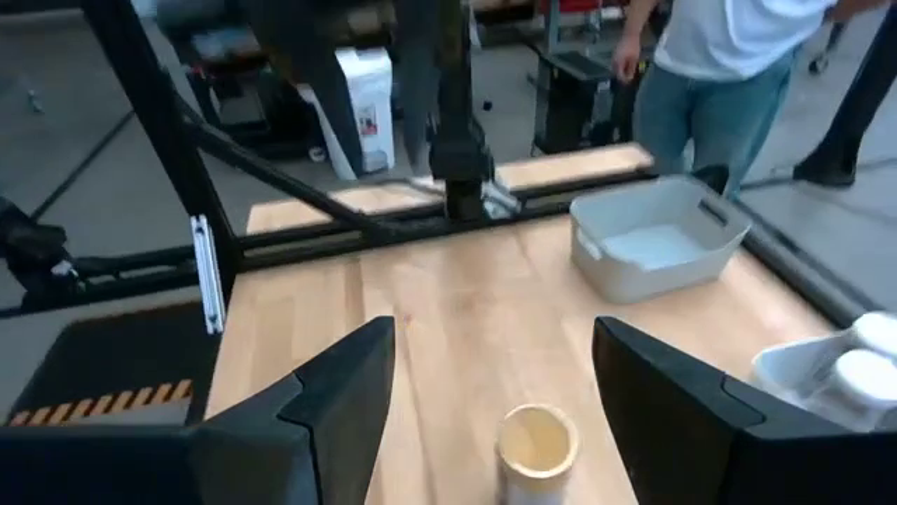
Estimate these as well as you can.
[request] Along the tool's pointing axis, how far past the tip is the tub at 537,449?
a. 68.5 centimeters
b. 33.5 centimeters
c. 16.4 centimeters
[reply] c. 16.4 centimeters
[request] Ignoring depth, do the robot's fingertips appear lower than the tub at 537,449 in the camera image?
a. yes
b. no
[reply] b. no
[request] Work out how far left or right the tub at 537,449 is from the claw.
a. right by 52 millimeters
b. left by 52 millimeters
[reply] a. right by 52 millimeters
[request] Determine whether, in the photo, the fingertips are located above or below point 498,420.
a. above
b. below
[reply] a. above
